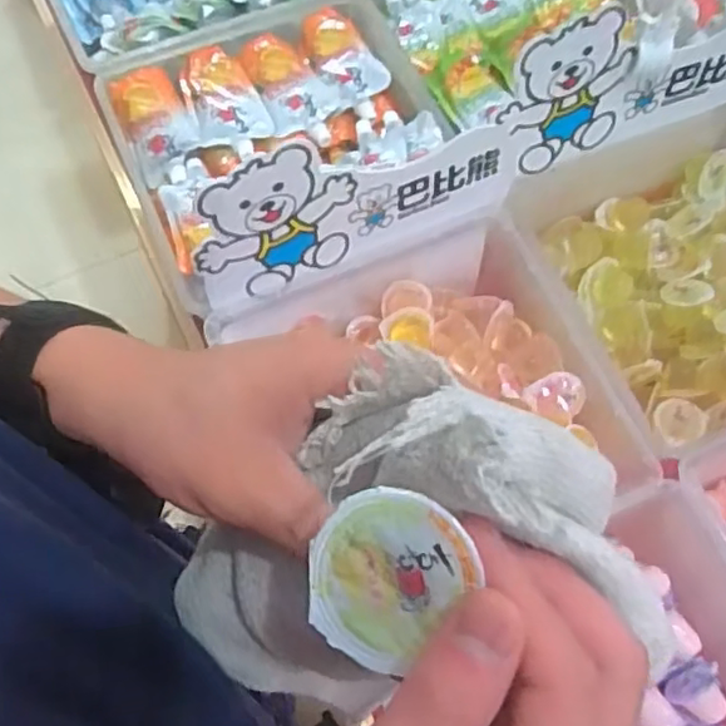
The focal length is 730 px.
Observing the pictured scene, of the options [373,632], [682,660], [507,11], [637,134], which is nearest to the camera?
[373,632]

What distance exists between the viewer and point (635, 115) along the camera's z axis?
2.322 feet

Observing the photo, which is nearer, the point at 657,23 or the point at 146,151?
the point at 657,23

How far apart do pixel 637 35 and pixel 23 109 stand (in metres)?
1.64

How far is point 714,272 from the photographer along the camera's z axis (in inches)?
29.98

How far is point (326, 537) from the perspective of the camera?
0.19 metres

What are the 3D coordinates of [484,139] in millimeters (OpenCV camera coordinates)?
(102, -185, 630)

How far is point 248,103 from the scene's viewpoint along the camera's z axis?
2.485 feet

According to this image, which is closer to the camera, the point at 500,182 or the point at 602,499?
the point at 602,499

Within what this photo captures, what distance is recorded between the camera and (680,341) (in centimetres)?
76.8

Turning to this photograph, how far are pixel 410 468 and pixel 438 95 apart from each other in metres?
0.64

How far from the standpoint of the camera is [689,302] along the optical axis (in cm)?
72.3

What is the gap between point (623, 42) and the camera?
24.83 inches

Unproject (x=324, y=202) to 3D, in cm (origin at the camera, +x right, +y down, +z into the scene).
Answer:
(-3.1, -12.8, 60.2)

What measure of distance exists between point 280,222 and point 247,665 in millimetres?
379

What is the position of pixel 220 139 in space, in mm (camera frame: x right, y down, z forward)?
(-141, -218, 739)

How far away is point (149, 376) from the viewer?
26.0cm

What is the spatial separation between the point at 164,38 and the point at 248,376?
0.65m

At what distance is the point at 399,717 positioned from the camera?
0.558 ft

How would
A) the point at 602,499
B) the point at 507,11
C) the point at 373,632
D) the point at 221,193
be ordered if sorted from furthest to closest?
the point at 507,11 → the point at 221,193 → the point at 602,499 → the point at 373,632

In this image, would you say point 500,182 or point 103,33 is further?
point 103,33

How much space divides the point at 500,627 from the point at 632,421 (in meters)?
0.49

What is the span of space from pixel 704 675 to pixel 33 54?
76.96 inches
